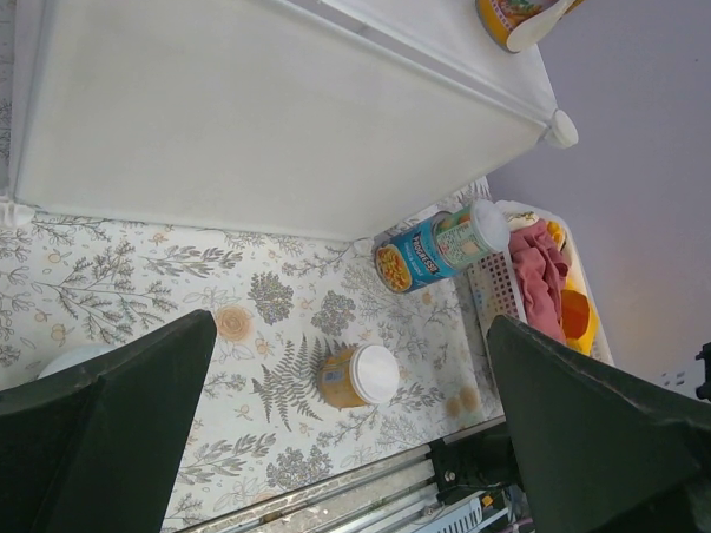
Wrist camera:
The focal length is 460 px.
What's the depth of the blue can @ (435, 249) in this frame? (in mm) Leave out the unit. 577
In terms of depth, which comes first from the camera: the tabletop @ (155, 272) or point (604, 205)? tabletop @ (155, 272)
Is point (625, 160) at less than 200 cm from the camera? yes
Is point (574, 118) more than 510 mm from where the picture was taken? yes
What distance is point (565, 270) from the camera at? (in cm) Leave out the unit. 72.9
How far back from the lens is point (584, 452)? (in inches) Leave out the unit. 3.5
